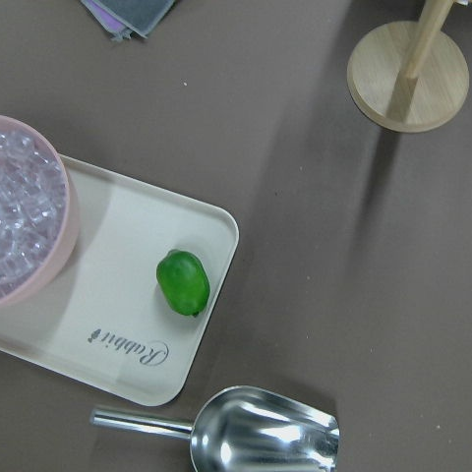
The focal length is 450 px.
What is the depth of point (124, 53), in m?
0.58
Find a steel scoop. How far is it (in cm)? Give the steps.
Location: (249, 428)
Edge pixels: (125, 429), (338, 429)
Size in pixels = 338 - 125 = 213 px
Real size: about 20.6 cm
Distance from the camera = focal length * real size / size in pixels = 450 * 20.6 / 213 = 43.5 cm
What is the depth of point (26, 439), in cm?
46.5
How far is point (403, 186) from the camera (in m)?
0.54
